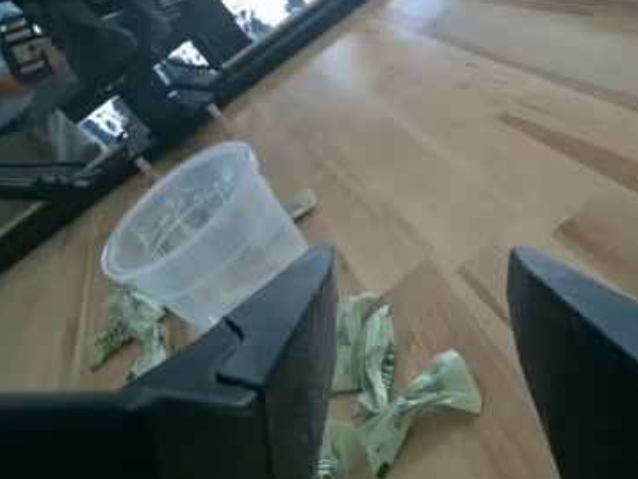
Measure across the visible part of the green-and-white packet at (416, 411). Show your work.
Real size ≈ 5.5 cm
Opposite edges: (364, 447), (469, 376)
Apparent size = sqrt((469 - 364)^2 + (447 - 376)^2) = 127 px
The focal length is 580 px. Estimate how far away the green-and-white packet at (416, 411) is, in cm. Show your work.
Depth = focal length * real size / apparent size = 580 * 5.5 / 127 = 25.1 cm
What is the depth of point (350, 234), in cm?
37.8
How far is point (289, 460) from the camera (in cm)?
7.1
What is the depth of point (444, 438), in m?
0.235
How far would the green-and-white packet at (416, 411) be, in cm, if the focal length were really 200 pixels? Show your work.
Depth = focal length * real size / apparent size = 200 * 5.5 / 127 = 8.7 cm
